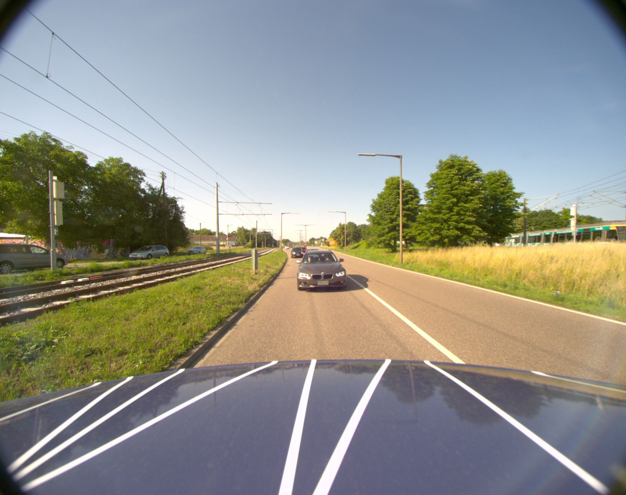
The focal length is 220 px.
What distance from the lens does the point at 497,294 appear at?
713cm

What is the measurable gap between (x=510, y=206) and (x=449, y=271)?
1945 cm

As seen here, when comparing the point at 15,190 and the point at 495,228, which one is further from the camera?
the point at 495,228

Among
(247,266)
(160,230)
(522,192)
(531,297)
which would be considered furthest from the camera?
(160,230)

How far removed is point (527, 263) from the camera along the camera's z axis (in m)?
9.38

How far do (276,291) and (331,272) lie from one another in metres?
2.41

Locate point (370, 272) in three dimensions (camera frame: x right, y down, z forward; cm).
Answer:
(363, 142, 1422)

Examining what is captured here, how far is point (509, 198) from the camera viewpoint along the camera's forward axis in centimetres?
2648

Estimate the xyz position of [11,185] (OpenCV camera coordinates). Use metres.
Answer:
(-26.02, -5.55, 18.89)

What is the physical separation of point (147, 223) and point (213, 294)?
27734 millimetres

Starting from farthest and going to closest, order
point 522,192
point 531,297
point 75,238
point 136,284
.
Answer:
point 522,192
point 75,238
point 136,284
point 531,297

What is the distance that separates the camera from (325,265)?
880 cm

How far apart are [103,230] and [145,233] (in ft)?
12.7

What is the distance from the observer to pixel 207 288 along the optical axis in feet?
22.8

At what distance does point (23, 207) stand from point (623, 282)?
37.1m

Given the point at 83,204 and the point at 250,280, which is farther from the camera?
the point at 83,204

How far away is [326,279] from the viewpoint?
7.81m

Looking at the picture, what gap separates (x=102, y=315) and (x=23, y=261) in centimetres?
1483

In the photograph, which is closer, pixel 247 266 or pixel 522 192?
pixel 247 266

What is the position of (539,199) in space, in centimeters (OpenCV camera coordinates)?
(2972, -665, 2900)

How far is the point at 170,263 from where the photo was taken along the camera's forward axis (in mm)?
17940

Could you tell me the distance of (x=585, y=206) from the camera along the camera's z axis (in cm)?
2721

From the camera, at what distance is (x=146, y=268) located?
15.0 m
